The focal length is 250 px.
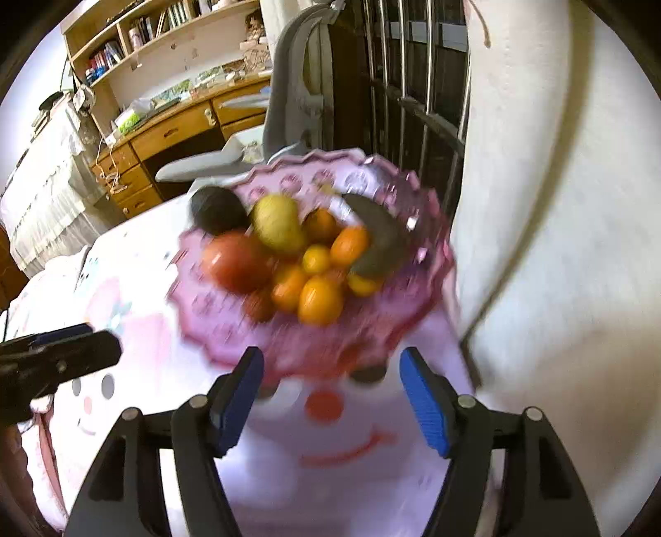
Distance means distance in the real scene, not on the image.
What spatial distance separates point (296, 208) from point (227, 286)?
0.338ft

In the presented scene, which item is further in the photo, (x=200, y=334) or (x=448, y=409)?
(x=200, y=334)

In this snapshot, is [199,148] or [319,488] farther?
[199,148]

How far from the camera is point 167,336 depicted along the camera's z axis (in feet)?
0.846

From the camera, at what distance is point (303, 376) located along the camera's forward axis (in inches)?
6.01

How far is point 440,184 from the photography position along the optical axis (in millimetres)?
431

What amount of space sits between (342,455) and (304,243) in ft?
0.690

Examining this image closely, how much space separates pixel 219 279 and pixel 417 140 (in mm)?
489

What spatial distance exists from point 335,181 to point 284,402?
257mm

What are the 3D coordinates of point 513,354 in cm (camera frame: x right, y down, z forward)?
(14.0, 5.4, 15.3)

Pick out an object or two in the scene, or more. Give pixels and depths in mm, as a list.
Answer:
- pink fruit plate (215,318): 208 mm

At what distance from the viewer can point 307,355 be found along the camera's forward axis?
0.570 feet

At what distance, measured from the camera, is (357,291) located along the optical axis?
8.71 inches

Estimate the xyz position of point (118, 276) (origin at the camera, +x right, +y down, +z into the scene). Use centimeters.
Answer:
(-37.7, -1.4, 33.2)

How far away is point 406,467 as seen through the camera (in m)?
0.164

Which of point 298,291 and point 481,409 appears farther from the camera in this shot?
point 298,291

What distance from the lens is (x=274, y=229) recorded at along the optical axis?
234 millimetres

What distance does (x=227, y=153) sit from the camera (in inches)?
18.55
